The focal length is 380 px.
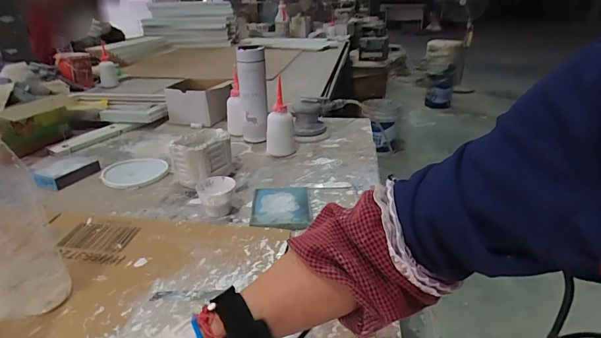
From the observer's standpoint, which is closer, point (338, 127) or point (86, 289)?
point (86, 289)

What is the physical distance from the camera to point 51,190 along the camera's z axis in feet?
2.301

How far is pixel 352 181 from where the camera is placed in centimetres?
72.2

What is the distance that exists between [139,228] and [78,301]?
5.59 inches

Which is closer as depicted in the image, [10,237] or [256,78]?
[10,237]

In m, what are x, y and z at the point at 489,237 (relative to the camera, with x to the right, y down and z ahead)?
(0.120, 0.044, 0.241)

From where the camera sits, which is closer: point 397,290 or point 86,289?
point 397,290

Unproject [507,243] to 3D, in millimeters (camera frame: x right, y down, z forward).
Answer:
(130, 47, 238)

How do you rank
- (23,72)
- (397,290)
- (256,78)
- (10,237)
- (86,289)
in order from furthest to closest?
(23,72) → (256,78) → (86,289) → (10,237) → (397,290)

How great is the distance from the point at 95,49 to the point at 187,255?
5.811 feet

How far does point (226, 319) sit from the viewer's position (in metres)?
0.279

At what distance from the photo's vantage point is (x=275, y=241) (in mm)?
542

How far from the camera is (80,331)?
40.6 centimetres

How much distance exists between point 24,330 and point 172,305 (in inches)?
6.11

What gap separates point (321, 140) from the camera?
921mm

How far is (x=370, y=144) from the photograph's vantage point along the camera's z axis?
0.885m

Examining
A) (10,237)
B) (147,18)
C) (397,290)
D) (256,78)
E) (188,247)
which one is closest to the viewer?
(397,290)

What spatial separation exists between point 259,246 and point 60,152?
59.0cm

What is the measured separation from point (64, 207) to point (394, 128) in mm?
2485

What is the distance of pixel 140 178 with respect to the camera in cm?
80.5

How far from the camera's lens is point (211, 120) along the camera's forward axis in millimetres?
1046

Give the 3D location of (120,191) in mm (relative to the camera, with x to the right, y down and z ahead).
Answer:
(-337, 41, 708)

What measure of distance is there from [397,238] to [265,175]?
495 mm
